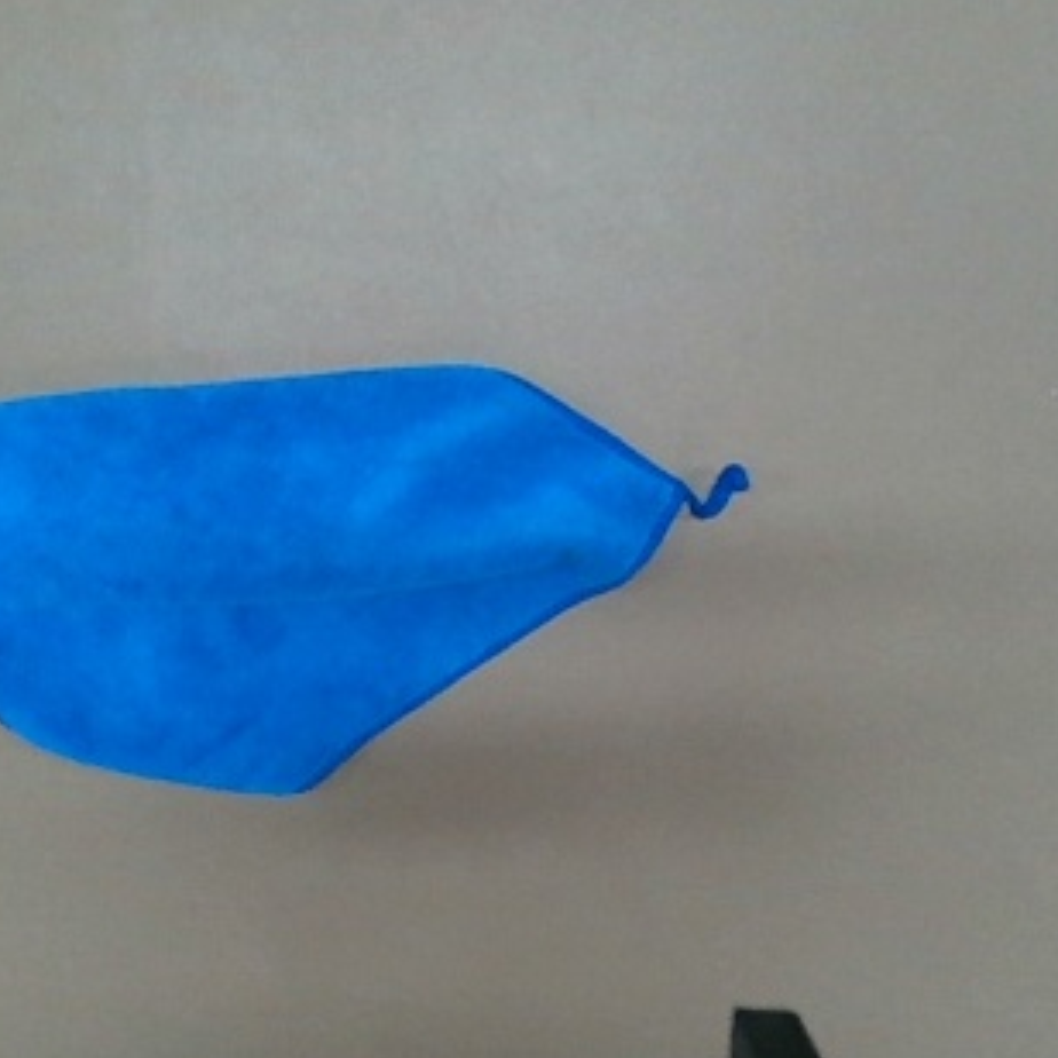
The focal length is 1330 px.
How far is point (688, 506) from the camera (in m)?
0.534
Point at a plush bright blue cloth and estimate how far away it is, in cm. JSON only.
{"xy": [190, 582], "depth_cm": 53.9}
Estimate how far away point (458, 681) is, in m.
0.548
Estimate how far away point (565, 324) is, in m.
0.524
